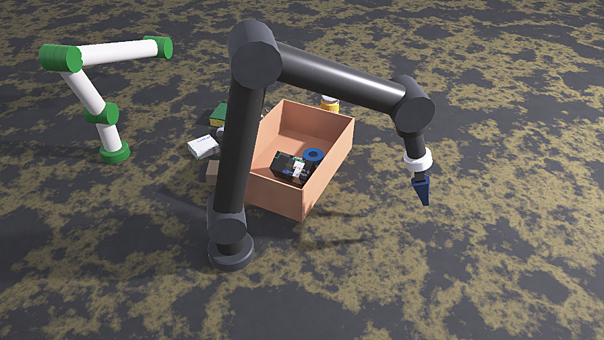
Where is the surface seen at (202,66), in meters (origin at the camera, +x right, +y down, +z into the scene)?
(-0.440, -0.458, 1.871)

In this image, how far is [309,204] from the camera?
1.18 m

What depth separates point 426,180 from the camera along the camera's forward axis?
3.216ft

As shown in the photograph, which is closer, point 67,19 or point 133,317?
point 133,317

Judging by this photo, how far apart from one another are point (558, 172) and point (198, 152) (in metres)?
1.15

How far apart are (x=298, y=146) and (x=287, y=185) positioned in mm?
348

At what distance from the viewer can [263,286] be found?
1.01 m

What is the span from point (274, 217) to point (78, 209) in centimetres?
55.8

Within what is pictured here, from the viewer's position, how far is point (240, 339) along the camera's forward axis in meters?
0.91

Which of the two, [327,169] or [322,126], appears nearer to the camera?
[327,169]

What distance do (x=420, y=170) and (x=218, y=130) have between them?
2.396ft

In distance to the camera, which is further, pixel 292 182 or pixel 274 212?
pixel 292 182

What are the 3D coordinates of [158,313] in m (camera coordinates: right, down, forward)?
(-0.325, 0.323, 0.954)

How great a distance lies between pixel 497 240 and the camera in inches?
44.31

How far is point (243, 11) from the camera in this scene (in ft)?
7.81

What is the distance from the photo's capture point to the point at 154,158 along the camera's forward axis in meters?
1.38

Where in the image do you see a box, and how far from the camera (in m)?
[203,147], 1.375 m

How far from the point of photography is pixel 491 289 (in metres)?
1.01
